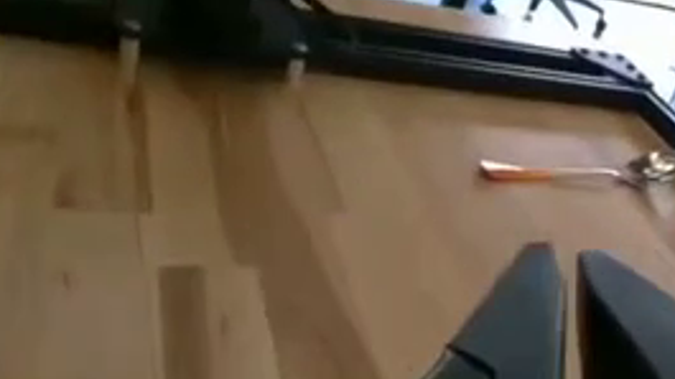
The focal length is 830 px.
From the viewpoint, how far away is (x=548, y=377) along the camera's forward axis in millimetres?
67

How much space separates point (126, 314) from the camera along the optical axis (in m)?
0.37

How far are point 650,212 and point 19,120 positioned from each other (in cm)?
39.1

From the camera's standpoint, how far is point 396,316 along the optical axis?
1.317 feet

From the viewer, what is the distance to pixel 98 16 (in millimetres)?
562

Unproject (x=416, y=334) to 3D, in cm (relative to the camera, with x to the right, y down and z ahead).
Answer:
(3.8, 6.8, 39.4)

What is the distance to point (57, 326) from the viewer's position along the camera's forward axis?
35.7 centimetres

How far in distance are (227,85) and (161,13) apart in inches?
2.56

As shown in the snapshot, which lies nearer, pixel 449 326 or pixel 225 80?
pixel 449 326

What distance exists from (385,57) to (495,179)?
0.14m

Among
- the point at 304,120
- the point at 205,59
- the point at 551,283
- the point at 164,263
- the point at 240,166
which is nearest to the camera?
the point at 551,283

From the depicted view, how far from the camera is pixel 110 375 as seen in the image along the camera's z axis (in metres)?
0.34

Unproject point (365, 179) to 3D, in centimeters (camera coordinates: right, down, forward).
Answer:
(1.9, -0.6, 50.1)

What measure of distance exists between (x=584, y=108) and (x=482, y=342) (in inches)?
24.93

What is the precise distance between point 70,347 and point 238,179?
148 millimetres

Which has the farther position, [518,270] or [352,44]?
[352,44]

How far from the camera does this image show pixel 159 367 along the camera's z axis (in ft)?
1.14

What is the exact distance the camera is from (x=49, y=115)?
1.593 ft

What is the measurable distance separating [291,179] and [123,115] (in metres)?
0.10

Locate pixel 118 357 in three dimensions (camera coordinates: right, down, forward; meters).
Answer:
(-0.082, 0.065, 0.349)

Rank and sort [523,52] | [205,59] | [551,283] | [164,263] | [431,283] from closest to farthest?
[551,283], [164,263], [431,283], [205,59], [523,52]

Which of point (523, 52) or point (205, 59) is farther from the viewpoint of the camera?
point (523, 52)

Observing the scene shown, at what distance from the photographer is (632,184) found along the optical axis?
1.886 ft
